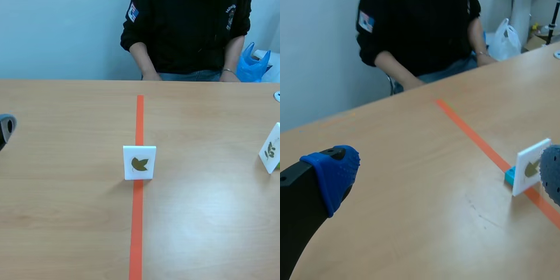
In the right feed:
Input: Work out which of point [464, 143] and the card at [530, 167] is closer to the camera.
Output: the card at [530, 167]
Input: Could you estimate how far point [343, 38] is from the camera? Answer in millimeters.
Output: around 937 mm
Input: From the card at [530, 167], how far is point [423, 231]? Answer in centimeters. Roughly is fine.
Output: around 19 cm
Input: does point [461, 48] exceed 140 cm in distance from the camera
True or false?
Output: false
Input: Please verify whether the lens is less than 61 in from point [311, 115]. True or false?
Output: true
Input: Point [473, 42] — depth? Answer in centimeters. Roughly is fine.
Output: around 104 cm
